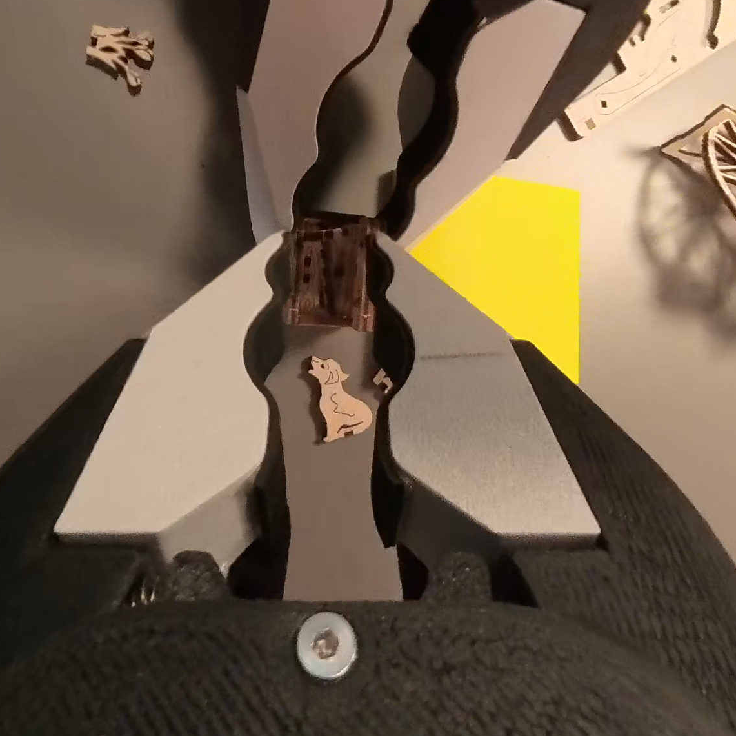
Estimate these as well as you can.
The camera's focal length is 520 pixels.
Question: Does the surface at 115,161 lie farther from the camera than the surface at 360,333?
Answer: nope

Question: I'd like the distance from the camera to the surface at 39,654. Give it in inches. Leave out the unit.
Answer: 2.1

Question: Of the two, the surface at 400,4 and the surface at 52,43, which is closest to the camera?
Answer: surface at 52,43

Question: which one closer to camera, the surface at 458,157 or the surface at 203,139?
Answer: surface at 458,157

